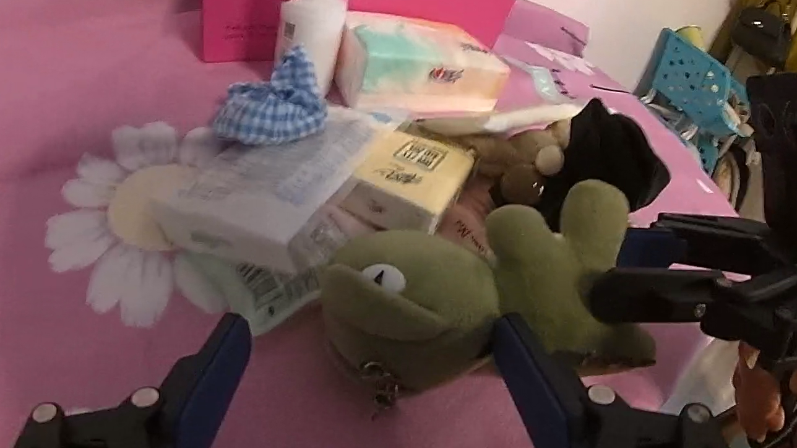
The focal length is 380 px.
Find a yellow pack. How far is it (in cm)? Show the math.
Location: (410, 179)
Edges: (365, 157), (448, 207)
Size in pixels = sqrt((448 - 365)^2 + (207 - 157)^2) = 97 px
Real size: about 4.8 cm
Distance from the camera = focal length * real size / size in pixels = 380 * 4.8 / 97 = 18.8 cm
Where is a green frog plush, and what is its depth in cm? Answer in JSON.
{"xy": [447, 290], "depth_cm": 11.2}
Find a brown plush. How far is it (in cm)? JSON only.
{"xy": [528, 179], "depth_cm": 17.7}
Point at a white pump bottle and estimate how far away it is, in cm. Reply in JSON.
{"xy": [311, 12], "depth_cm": 21.4}
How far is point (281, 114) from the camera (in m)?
0.170
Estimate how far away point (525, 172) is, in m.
0.178
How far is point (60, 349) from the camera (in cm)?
11.3
